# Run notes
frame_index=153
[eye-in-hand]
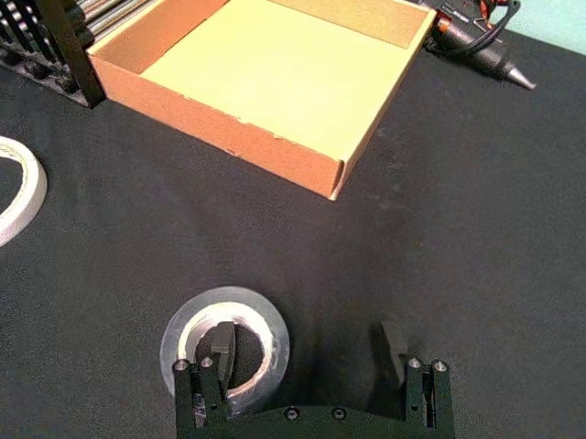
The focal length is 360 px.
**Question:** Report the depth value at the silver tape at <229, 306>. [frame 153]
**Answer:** 19 cm.

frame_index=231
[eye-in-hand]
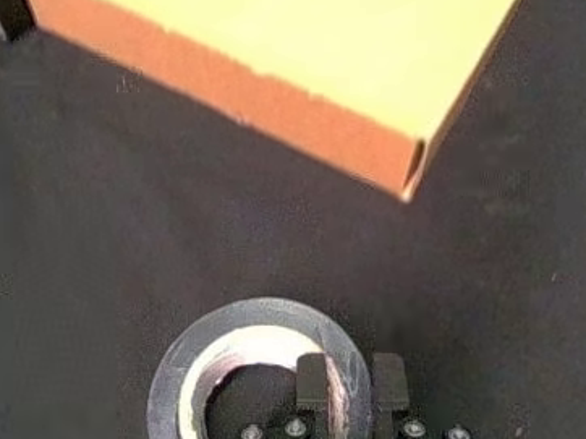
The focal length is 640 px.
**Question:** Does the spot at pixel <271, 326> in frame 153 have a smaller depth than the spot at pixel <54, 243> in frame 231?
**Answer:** Yes.

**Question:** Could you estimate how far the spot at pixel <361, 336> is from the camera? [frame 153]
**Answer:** 20 cm.

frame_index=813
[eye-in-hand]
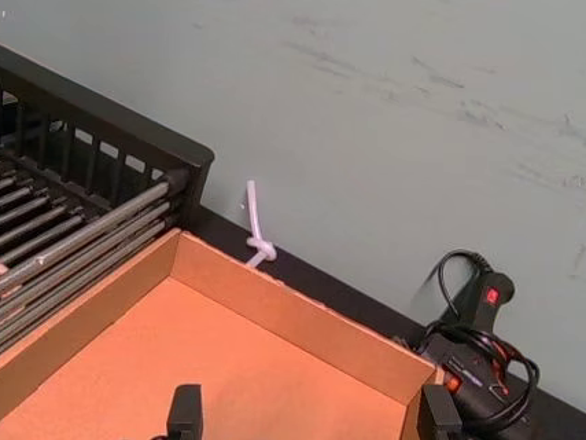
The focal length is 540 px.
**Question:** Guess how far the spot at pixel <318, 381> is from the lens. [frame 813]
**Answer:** 35 cm.

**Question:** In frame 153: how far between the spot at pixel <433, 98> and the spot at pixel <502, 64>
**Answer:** 7 cm.

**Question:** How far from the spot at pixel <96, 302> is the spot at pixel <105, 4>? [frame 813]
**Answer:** 27 cm.

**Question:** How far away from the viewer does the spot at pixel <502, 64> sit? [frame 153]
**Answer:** 31 cm.

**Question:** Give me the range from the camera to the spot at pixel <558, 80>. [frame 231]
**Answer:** 29 cm.

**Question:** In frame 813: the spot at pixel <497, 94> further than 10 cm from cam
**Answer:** Yes.

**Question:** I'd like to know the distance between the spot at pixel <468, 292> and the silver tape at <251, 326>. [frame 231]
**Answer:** 9 cm.

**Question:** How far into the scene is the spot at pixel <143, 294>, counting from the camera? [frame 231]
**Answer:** 23 cm.

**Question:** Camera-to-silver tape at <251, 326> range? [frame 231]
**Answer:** 20 cm.

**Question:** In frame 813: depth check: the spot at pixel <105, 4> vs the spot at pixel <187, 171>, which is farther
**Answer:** The spot at pixel <105, 4>.

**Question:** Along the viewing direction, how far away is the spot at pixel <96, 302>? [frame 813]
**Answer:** 30 cm.

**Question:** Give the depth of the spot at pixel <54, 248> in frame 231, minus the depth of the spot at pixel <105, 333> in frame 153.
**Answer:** 5 cm.

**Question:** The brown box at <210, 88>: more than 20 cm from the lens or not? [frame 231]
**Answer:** Yes.

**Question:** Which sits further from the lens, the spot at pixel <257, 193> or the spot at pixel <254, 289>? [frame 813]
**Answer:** The spot at pixel <257, 193>.

